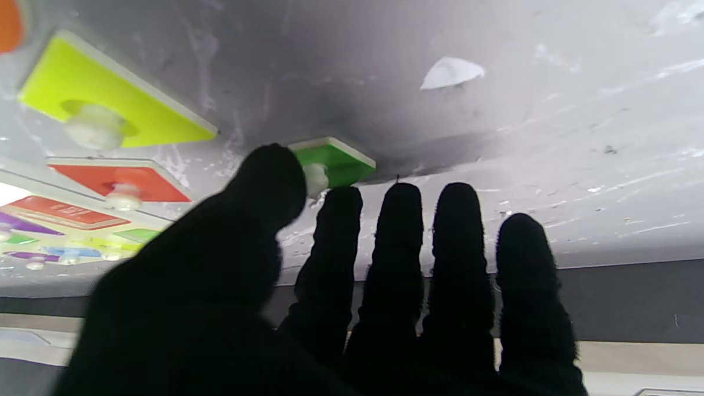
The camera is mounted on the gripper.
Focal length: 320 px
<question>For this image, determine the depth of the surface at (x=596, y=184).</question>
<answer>approximately 6.2 inches</answer>
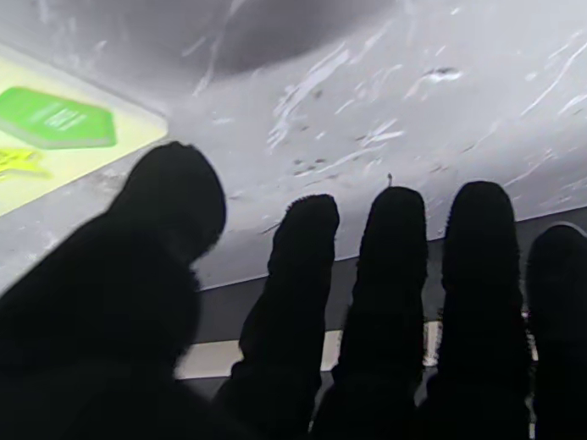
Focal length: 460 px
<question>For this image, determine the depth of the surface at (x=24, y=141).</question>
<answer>approximately 8.2 inches</answer>
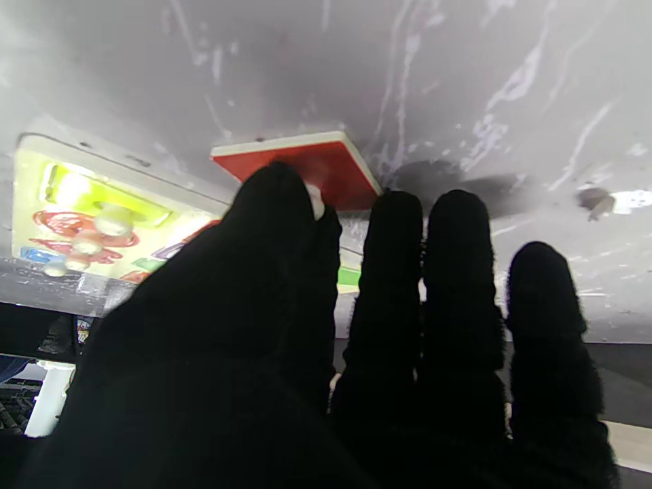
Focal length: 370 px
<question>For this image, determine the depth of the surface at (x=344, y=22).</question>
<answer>approximately 2.6 inches</answer>
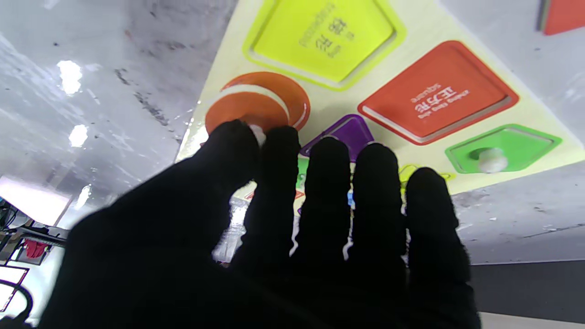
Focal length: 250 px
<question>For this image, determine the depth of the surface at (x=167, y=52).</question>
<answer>approximately 4.3 inches</answer>
